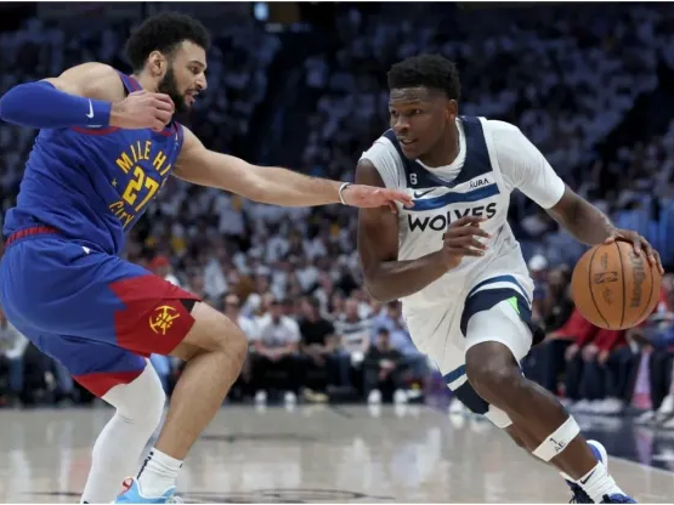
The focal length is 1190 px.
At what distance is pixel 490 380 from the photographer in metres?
4.81

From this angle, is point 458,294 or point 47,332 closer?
point 47,332

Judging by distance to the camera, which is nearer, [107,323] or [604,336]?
[107,323]

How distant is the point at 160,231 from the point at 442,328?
43.1 feet

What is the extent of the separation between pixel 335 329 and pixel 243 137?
6374mm

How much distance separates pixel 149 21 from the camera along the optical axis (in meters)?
4.64

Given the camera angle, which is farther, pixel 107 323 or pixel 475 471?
pixel 475 471

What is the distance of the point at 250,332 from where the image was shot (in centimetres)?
1480

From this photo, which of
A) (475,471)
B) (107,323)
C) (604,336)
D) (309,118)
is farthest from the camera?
(309,118)

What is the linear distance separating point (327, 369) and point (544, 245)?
11.7ft

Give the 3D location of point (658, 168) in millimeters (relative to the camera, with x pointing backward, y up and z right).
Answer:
(-17761, 1254, 4780)

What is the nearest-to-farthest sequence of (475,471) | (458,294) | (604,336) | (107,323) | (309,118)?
1. (107,323)
2. (458,294)
3. (475,471)
4. (604,336)
5. (309,118)

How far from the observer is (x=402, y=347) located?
14.9m

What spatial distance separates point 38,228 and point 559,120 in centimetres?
1587

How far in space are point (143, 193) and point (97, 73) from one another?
1.63ft

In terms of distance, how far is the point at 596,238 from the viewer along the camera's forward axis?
17.5 feet

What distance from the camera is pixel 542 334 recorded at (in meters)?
5.45

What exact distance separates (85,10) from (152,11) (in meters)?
1.71

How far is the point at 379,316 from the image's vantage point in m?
15.2

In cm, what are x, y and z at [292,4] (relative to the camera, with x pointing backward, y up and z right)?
(-2095, 436, -79)

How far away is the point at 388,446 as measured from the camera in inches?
367

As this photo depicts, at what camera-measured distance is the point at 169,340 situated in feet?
14.0

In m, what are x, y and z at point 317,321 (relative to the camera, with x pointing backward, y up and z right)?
(-14.91, -0.86, -0.24)
